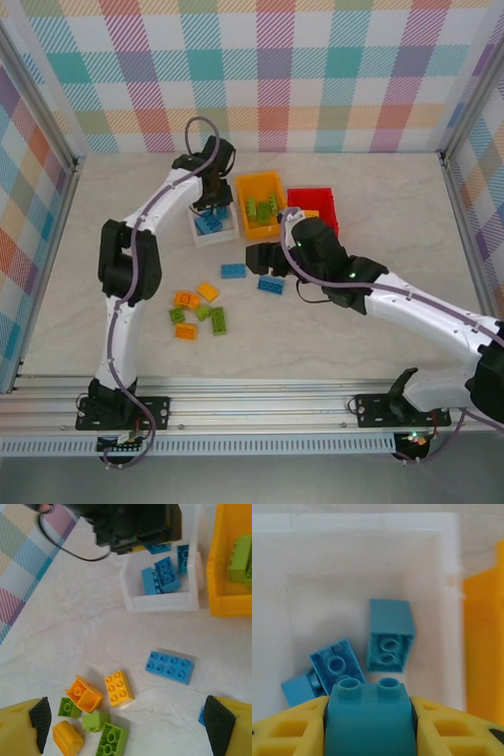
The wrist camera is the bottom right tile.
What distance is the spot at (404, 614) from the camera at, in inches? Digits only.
6.3

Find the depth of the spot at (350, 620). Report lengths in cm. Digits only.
17.7

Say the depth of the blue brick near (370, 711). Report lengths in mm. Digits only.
72

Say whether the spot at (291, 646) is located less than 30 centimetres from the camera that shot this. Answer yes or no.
yes

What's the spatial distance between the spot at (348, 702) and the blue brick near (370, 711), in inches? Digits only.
0.3

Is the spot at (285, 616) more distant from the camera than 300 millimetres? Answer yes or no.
no

